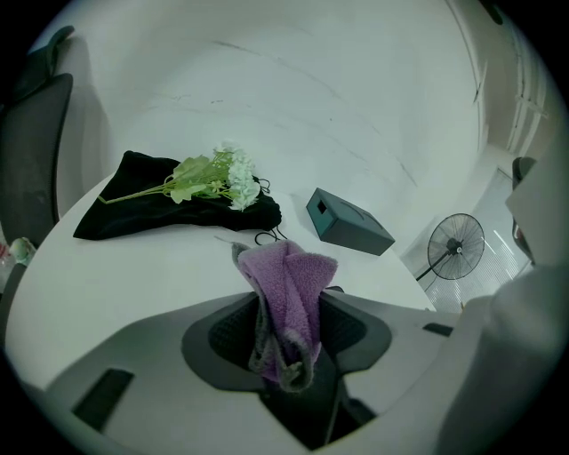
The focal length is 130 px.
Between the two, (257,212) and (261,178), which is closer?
(257,212)

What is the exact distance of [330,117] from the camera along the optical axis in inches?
11.22

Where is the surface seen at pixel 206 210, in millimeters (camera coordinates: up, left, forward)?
(25, 113, 177)

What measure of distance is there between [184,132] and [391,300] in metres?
0.595

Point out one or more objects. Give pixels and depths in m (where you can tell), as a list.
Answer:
- cloth (286, 302): 0.089 m
- fan (454, 245)

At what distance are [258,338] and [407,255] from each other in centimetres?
225.6

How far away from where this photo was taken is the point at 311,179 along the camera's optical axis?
403 millimetres

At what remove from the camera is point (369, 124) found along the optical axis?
31.3 cm

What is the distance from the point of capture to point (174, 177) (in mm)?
170

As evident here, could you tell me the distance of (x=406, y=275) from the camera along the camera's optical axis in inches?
13.77

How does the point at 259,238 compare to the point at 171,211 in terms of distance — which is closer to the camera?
the point at 171,211

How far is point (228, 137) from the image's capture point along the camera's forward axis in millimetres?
265

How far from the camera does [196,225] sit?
0.587 feet

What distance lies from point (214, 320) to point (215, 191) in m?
0.173

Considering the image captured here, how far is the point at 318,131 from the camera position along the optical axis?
1.007ft

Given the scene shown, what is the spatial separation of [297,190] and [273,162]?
0.121 metres

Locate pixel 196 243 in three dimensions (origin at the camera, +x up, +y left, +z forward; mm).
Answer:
(-22, 117, 157)

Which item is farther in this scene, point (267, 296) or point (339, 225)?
point (339, 225)
